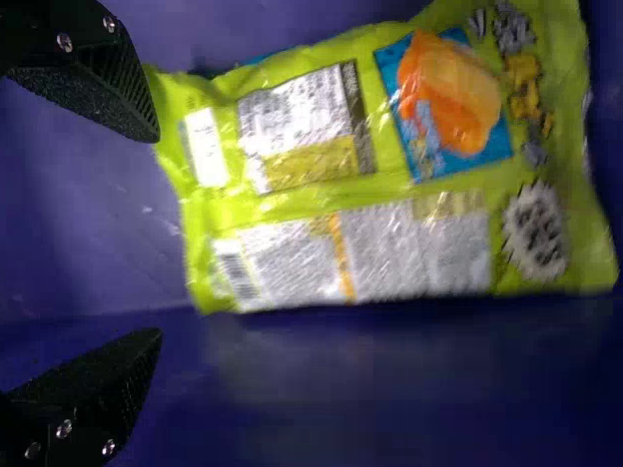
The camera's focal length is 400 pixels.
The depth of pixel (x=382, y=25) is 7.5 inches.
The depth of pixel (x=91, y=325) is 11.7 inches.
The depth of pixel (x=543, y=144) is 7.7 inches.
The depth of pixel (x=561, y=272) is 8.1 inches.
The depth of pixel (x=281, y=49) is 9.1 inches.
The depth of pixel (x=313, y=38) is 8.9 inches.
